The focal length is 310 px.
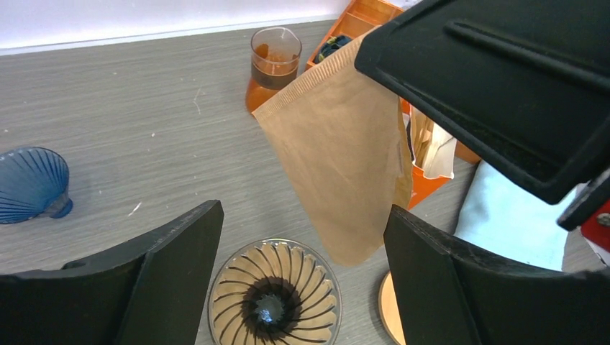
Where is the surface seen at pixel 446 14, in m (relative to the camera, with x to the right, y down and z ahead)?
(0.041, -0.047, 0.090)

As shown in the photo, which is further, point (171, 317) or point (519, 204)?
point (519, 204)

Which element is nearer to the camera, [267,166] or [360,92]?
[360,92]

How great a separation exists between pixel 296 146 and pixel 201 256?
7.5cm

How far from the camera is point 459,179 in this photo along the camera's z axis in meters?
0.534

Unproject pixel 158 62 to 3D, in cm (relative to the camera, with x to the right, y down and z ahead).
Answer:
(-26.2, -20.0, 55.3)

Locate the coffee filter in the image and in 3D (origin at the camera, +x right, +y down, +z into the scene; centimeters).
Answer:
(345, 180), at (2.0, 0.3, 15.0)

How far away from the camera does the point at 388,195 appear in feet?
0.464

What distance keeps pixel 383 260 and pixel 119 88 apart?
1.661 feet

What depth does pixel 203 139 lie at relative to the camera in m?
0.494

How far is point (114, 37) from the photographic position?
0.566 m

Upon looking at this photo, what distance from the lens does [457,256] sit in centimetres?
8.3

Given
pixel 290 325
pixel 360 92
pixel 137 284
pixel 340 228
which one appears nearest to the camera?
pixel 137 284

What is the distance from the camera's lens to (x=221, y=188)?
0.462m

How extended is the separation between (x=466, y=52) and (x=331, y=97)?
6.2cm

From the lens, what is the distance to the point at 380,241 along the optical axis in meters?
0.158

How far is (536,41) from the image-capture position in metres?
0.074
